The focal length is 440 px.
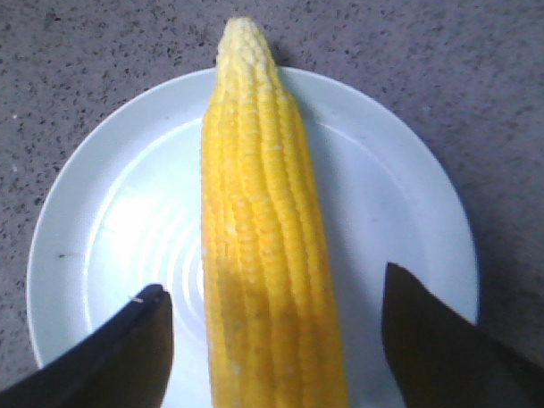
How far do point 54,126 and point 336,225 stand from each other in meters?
0.143

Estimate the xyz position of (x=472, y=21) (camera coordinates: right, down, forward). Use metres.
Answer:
(0.092, -0.084, 0.201)

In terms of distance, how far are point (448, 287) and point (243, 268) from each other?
8.6cm

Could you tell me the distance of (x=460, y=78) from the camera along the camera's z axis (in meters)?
0.200

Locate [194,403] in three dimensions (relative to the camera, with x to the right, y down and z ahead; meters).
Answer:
(-0.034, 0.087, 0.197)

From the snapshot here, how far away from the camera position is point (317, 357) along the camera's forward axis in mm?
155

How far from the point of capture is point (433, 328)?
0.088 metres

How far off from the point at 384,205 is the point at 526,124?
7.3 centimetres

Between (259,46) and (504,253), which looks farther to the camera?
(504,253)

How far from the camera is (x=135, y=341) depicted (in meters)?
0.090

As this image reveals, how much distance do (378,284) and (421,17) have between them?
124mm

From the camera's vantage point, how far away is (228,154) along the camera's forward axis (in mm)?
159

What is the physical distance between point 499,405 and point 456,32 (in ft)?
0.599

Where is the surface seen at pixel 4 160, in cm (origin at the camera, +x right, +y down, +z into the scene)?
(-13.0, -2.1, 21.5)

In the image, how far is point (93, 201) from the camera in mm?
202

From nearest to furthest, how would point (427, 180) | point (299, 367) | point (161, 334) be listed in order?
point (161, 334)
point (299, 367)
point (427, 180)

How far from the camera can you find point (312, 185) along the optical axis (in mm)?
168

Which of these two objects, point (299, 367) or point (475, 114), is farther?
point (475, 114)

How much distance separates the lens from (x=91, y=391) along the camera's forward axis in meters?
0.071

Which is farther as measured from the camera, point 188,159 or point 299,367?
point 188,159

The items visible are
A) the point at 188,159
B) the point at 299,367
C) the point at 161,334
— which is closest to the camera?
the point at 161,334

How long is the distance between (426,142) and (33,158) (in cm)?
18.6

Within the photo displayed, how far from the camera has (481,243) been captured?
193mm
